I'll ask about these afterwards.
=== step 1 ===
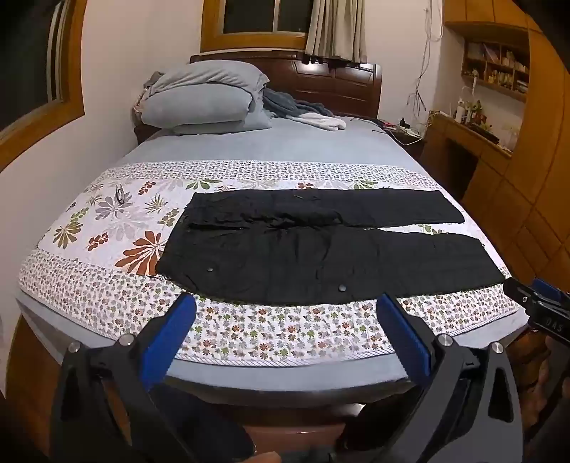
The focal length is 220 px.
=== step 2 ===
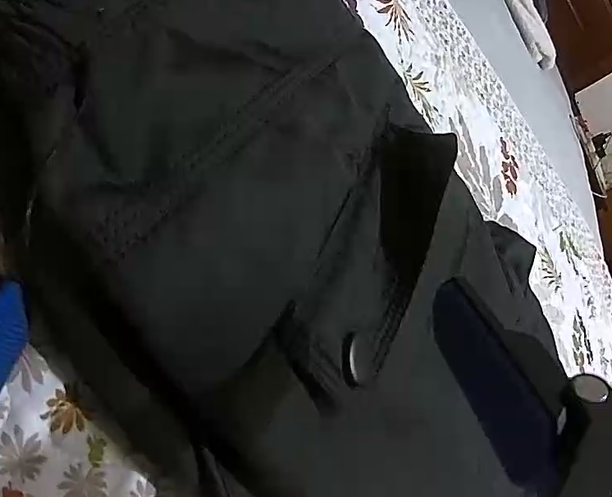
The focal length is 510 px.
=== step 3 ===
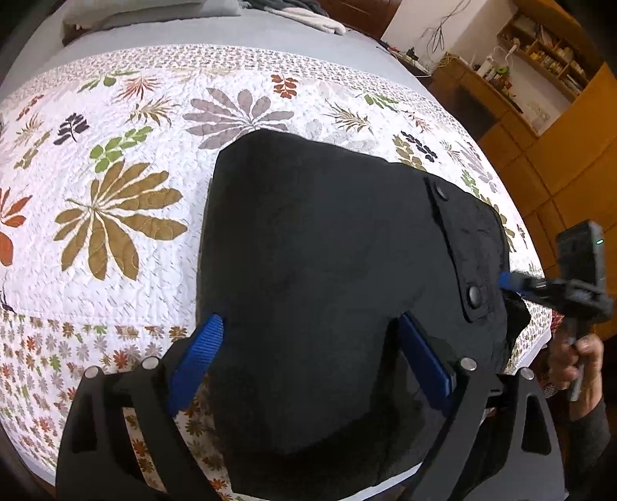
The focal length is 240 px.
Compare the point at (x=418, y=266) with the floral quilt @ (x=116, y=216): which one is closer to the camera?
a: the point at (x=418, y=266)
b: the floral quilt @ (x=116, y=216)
a
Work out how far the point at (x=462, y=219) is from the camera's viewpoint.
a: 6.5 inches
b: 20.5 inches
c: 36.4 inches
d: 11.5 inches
a
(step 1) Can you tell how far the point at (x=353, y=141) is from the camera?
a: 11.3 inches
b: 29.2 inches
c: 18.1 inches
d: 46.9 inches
d
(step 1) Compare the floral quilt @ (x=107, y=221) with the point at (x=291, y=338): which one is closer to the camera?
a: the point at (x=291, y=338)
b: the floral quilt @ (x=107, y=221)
a
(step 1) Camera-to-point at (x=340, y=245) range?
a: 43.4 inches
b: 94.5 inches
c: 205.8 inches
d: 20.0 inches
d
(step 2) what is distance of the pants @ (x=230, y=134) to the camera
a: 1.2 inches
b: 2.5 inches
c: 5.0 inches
c
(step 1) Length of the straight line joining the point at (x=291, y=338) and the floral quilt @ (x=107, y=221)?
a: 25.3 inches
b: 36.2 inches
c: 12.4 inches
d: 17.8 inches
a
